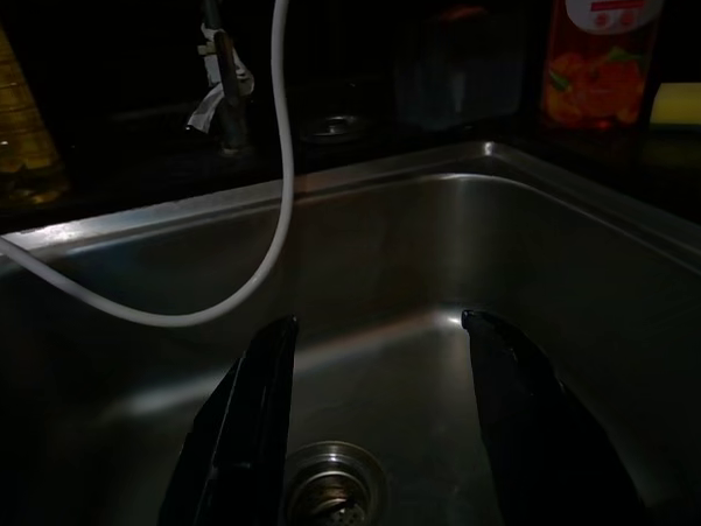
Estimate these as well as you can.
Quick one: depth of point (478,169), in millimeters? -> 460 mm.
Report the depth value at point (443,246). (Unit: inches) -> 19.0 in.
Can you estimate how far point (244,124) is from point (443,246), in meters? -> 0.227 m.
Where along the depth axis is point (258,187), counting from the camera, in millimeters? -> 437 mm.
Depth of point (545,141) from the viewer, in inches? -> 16.9 in.
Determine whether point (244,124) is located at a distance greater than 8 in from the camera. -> Yes.
